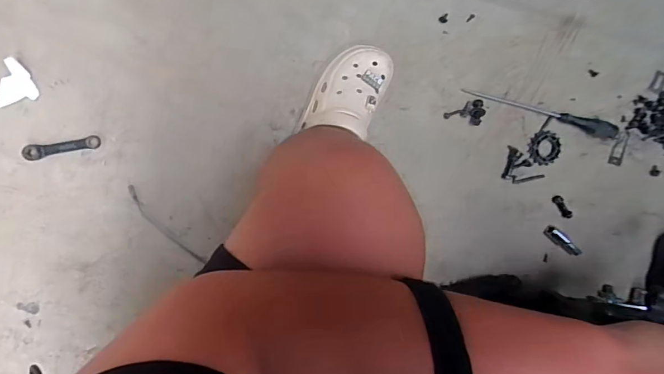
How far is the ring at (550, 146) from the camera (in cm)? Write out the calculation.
Opposite edges: (544, 130), (544, 165)
Actual size across the line of sight: about 6.7 cm
Apparent size = 165 - 130 = 35 px
Focal length: about 430 px
Distance from the camera = focal length * actual size / apparent size = 430 * 6.7 / 35 = 82.3 cm
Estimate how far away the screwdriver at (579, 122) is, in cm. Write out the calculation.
Opposite edges: (462, 90), (618, 134)
Actual size across the line of sight: about 30.4 cm
Apparent size = sqrt((618 - 462)^2 + (134 - 90)^2) = 162 px
Distance from the camera = focal length * actual size / apparent size = 430 * 30.4 / 162 = 80.7 cm
